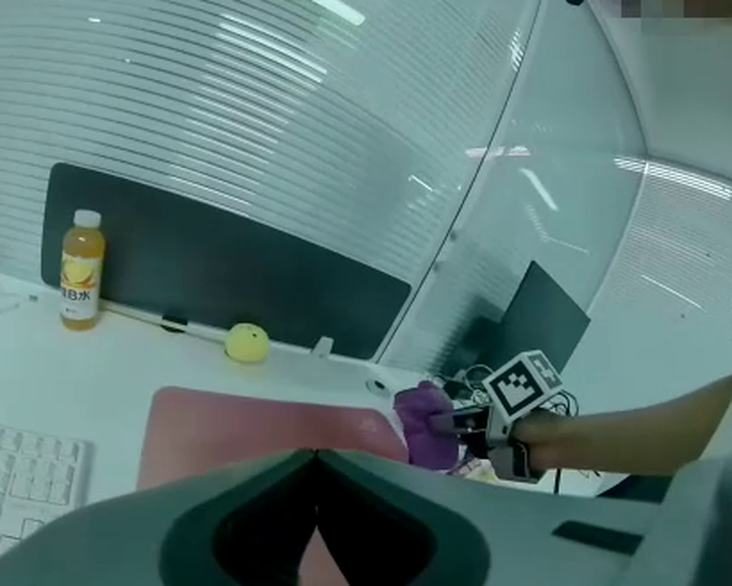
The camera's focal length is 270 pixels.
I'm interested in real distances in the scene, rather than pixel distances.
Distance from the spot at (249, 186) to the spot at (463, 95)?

~556 millimeters

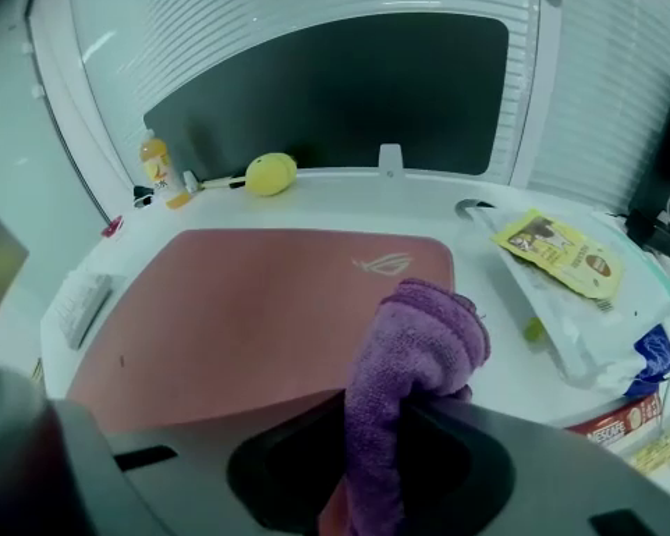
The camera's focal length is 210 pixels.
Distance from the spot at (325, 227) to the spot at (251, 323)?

~141 millimeters

